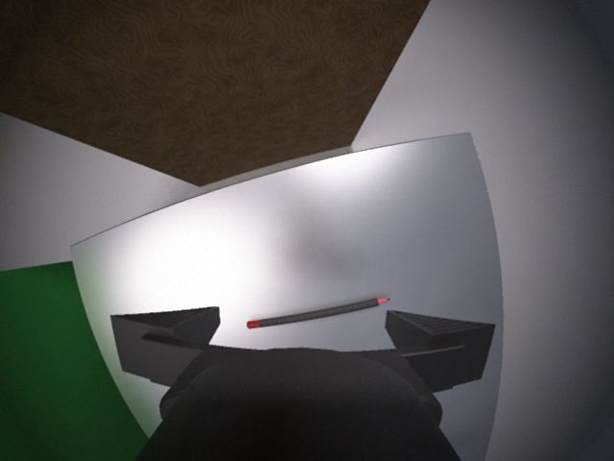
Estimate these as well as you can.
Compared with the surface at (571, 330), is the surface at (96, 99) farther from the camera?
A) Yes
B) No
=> B
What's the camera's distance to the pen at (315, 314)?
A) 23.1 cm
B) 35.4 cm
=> A
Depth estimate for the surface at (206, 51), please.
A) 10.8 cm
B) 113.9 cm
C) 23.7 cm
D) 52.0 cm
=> C
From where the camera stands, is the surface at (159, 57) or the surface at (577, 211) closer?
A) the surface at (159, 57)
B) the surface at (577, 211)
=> A
